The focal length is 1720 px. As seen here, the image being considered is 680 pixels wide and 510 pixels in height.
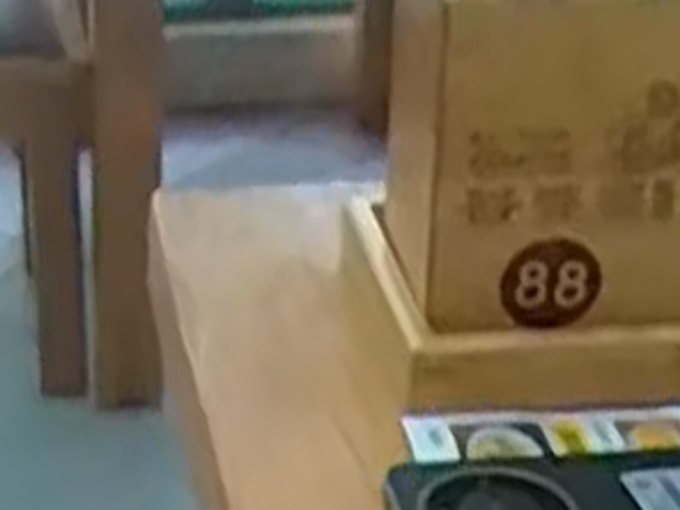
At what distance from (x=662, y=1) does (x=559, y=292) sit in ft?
0.386

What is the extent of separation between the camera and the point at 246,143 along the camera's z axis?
8.123 ft

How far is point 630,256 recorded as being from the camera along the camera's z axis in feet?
2.231

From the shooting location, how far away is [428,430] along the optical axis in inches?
25.46

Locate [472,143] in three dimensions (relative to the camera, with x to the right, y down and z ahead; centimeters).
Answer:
(4.9, -4.2, 65.2)

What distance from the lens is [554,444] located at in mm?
652

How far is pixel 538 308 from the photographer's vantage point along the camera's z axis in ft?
2.243

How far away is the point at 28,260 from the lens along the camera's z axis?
217.5 centimetres

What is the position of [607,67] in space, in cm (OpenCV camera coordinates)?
(9.9, -6.9, 65.3)

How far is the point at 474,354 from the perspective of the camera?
661mm

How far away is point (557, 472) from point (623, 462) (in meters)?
0.028

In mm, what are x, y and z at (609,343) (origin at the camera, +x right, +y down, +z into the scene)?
(103, 34, 674)

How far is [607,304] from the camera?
0.686 metres

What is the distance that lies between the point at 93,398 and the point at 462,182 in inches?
55.39

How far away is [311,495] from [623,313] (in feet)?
0.535

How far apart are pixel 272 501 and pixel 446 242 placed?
0.425ft

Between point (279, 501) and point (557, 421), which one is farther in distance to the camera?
point (557, 421)

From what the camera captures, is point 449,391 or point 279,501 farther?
point 449,391

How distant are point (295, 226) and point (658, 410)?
22.8 centimetres

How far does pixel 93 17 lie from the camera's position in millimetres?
1761
